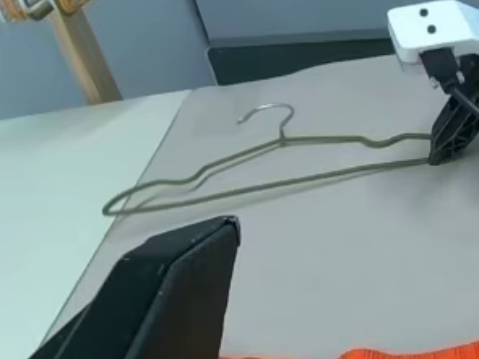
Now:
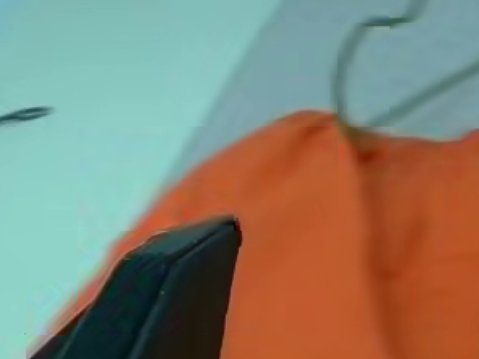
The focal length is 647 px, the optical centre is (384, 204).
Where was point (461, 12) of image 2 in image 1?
[332, 189]
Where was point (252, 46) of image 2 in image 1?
[104, 237]
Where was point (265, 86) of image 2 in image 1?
hidden
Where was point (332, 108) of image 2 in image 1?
hidden
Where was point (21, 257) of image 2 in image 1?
out of view
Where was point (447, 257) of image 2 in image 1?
out of view
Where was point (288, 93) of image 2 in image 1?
hidden
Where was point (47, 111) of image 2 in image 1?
out of view
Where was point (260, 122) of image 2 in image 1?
hidden
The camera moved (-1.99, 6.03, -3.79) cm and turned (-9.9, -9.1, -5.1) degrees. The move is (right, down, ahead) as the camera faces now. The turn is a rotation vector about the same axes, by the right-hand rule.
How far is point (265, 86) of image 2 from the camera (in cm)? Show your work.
Same point in image 1: hidden, so can't triangulate
Estimated depth ≈ 51.6 cm
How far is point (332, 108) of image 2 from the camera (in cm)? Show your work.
Same point in image 1: hidden, so can't triangulate
Estimated depth ≈ 47.2 cm
